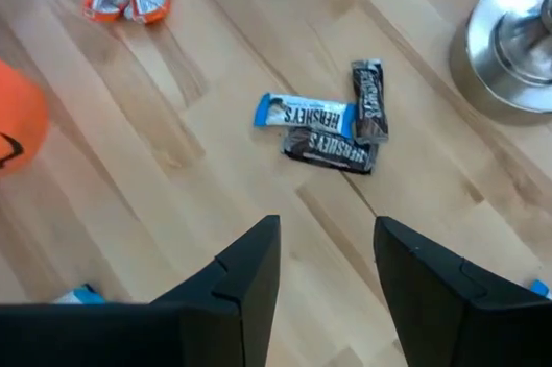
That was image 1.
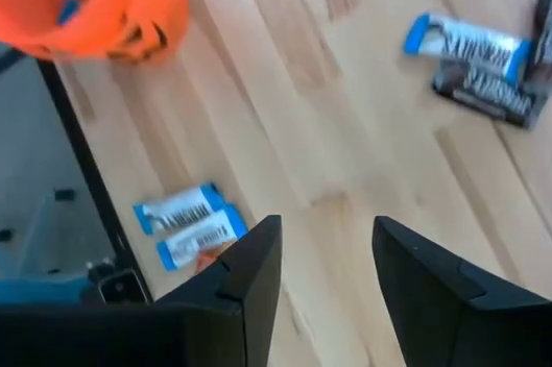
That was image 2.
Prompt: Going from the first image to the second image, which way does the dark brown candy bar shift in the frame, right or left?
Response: Right

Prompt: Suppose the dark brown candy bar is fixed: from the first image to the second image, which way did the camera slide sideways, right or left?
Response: Left

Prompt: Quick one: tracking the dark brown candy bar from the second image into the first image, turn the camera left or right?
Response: Left

